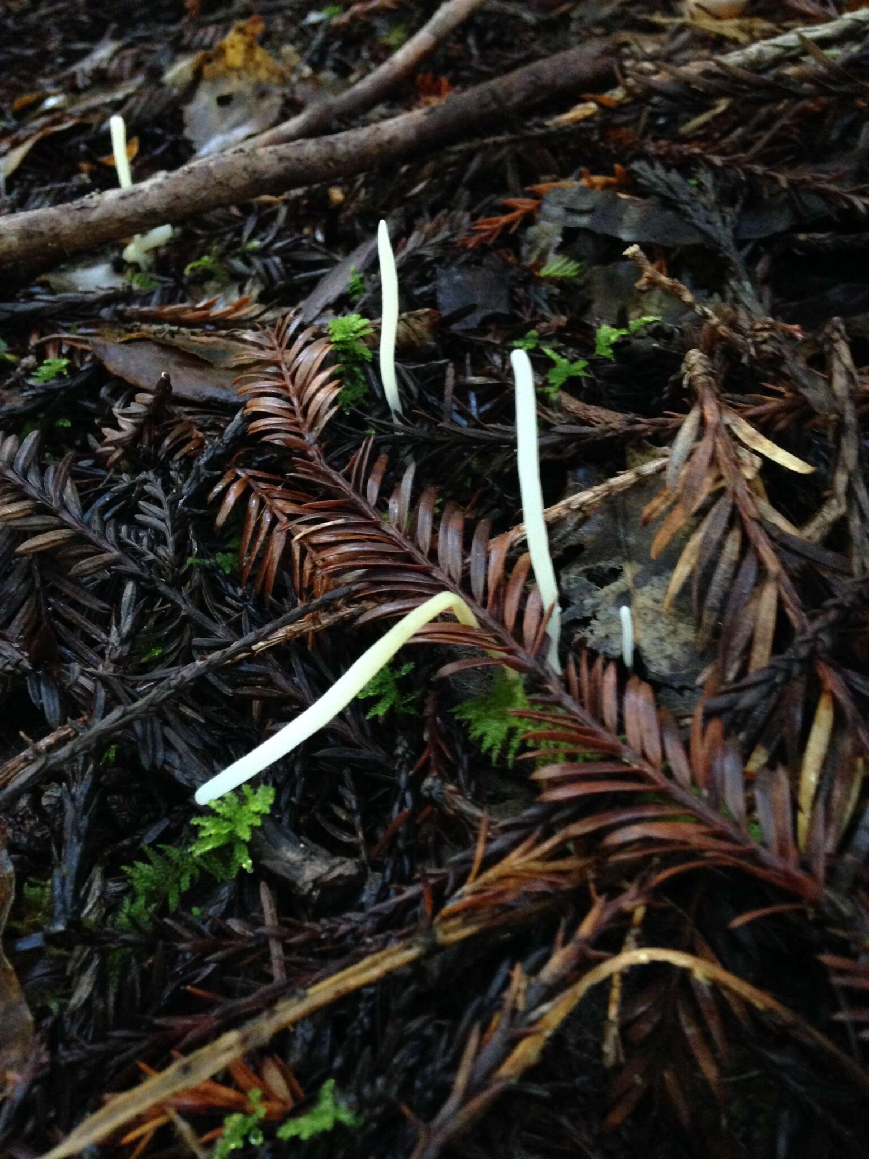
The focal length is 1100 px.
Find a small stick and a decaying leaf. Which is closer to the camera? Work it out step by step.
Small stick: at (593, 495), depth ≈ 16.2 cm
Decaying leaf: at (234, 90), depth ≈ 28.1 cm
Comparison: 16.2 < 28.1
Closer: small stick
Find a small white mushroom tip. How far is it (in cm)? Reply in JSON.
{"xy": [536, 498], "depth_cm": 13.9}
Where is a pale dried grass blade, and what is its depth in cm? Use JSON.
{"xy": [813, 763], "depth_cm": 13.1}
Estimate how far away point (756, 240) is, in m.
0.195
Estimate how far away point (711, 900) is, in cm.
12.8
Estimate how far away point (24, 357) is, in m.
0.210
